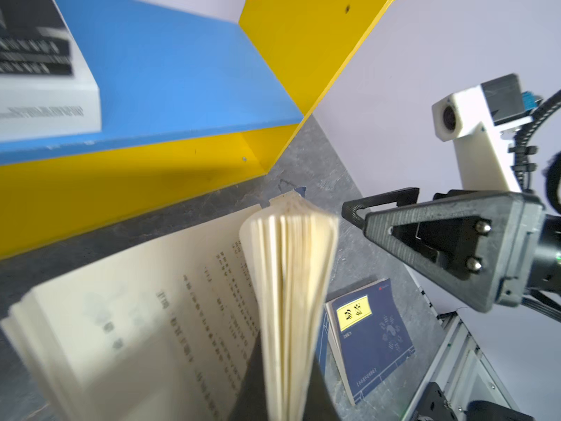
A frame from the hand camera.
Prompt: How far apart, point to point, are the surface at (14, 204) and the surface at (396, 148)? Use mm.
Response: 700

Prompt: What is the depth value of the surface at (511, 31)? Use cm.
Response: 43.5

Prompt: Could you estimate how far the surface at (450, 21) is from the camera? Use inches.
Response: 19.2

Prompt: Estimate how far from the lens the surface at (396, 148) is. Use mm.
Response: 613

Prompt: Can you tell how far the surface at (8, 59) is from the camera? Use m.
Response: 0.128

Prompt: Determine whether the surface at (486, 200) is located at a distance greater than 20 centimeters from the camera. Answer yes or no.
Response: no

